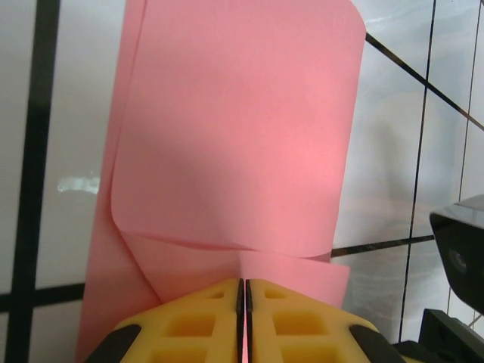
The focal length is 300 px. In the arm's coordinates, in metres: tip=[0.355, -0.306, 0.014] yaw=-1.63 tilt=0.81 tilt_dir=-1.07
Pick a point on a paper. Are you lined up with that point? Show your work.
Paper: at (242, 136)
Going straight down, the gripper lands at: (235, 287)
Gap right in the image ≈ 0.002 m
Gap up in the image ≈ 0.048 m
Image right, in the arm's axes = (cos(yaw), sin(yaw)) = (cos(-1.63), sin(-1.63)) = (-0.059, -0.998)
Image up, in the arm's axes = (-sin(yaw), cos(yaw)) = (0.998, -0.059)
Move = gap right × image right + gap up × image up = 0.002 × (-0.059, -0.998) + 0.048 × (0.998, -0.059) = (0.048, -0.005) m
New position = tip + move = (0.355, -0.306) + (0.048, -0.005) = (0.403, -0.311) m
Distance to move = √(0.048² + (-0.005)²) = 0.048 m
Lined up (within 0.02 m)? 0.048 ≥ 0.02, so no
